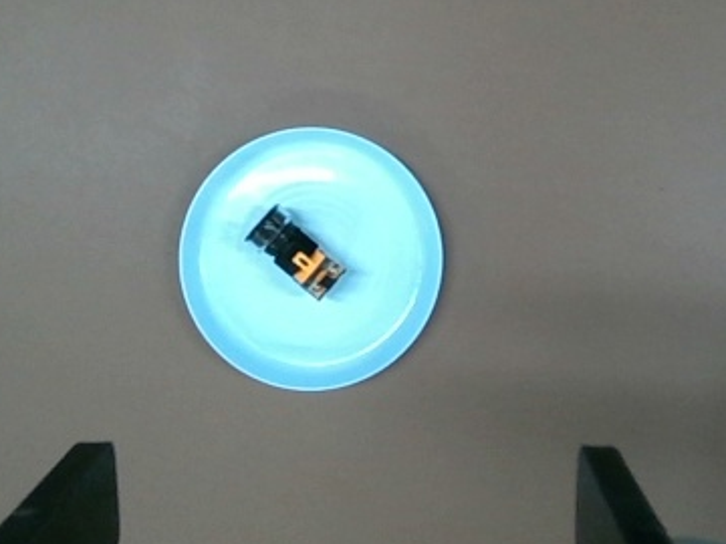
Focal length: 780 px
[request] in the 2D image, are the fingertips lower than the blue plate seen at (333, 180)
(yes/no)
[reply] Yes.
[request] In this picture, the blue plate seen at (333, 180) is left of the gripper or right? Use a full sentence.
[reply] From the hand's current position, the blue plate seen at (333, 180) is to the left.
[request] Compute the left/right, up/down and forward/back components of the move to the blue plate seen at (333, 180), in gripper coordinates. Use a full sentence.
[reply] Using the gripper's own axes, the move from the fingertips to the blue plate seen at (333, 180) is 35 mm left, 37 mm up and 407 mm forward.
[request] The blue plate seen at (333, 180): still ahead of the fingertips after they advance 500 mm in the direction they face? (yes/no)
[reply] No.
